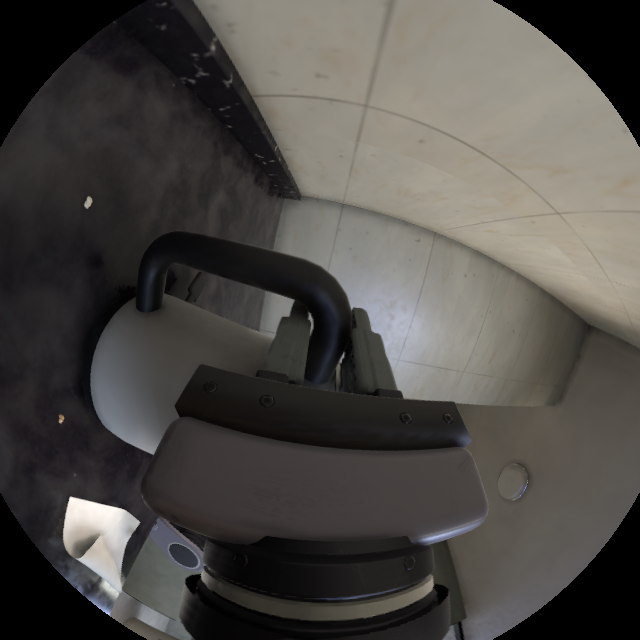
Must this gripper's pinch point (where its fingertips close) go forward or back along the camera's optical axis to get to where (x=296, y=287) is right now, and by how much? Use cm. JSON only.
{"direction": "back", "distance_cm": 4.2}

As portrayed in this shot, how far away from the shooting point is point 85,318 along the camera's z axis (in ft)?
0.321

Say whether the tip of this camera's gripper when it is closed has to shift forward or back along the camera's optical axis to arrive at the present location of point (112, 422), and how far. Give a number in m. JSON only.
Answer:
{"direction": "back", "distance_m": 0.056}

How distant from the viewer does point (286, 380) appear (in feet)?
0.257

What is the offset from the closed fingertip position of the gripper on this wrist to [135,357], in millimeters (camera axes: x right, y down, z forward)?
(-127, 25, -47)

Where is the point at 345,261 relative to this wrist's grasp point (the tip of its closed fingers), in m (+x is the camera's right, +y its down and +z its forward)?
(0.069, -0.171, 0.469)

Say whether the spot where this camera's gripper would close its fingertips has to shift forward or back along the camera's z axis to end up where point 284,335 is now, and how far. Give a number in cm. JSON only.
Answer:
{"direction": "back", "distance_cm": 5.0}

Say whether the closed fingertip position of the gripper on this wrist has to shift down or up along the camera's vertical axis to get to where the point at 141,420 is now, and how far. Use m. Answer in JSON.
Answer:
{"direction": "down", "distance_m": 0.066}

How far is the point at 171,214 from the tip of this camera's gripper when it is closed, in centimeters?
19.7

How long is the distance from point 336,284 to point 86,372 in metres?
0.194

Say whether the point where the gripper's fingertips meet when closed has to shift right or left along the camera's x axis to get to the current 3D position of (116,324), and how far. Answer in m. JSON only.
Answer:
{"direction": "left", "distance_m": 0.155}

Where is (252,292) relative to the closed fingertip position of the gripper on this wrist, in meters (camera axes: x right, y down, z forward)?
(-0.176, -0.069, 0.380)

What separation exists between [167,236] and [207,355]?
80 millimetres

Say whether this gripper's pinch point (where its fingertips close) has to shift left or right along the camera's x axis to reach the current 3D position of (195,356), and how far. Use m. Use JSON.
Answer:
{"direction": "left", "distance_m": 0.085}

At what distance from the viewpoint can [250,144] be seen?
0.792 feet

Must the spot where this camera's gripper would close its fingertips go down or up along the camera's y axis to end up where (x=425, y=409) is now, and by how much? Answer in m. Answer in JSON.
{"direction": "down", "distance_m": 0.031}

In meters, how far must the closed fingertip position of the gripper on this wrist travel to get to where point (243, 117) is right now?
0.255

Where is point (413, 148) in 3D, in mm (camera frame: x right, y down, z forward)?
(119, -217, 200)

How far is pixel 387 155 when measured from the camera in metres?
0.240

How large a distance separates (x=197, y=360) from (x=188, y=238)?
0.075 meters
